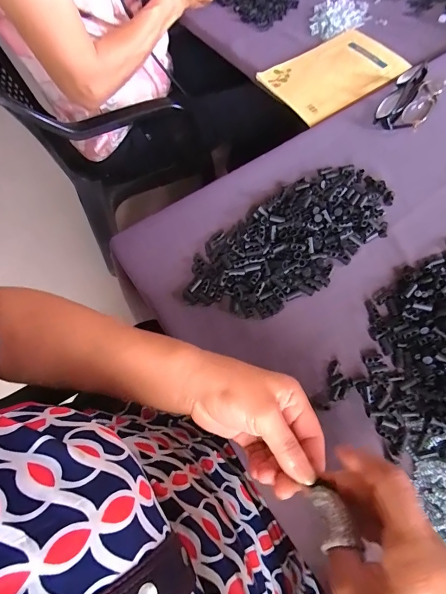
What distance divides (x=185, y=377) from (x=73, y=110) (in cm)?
60.7

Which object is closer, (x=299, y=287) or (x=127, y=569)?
(x=127, y=569)

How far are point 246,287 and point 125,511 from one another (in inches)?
9.56

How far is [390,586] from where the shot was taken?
6.66 inches

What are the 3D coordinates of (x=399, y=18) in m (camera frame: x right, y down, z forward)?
(0.332, -0.523, 0.638)

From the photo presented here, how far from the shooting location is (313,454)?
0.867 ft

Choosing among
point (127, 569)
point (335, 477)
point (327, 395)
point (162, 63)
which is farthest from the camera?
point (162, 63)

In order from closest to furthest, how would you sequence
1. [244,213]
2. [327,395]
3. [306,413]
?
1. [306,413]
2. [327,395]
3. [244,213]

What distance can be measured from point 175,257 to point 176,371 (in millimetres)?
170

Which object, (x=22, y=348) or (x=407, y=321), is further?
(x=407, y=321)

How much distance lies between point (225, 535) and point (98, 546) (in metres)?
0.117

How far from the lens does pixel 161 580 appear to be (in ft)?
0.578

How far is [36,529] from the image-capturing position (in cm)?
16.2

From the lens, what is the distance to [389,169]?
1.478 feet

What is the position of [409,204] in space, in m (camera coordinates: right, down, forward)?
(0.233, -0.116, 0.422)

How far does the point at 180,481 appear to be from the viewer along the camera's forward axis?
26.0 centimetres

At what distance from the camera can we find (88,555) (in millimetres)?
166

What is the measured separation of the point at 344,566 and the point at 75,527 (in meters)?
0.154

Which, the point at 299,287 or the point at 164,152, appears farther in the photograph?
the point at 164,152

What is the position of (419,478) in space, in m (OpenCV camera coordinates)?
(0.172, 0.159, 0.297)

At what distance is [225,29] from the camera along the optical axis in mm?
616

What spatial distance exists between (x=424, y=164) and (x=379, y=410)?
0.334m

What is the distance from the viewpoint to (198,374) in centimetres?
26.1
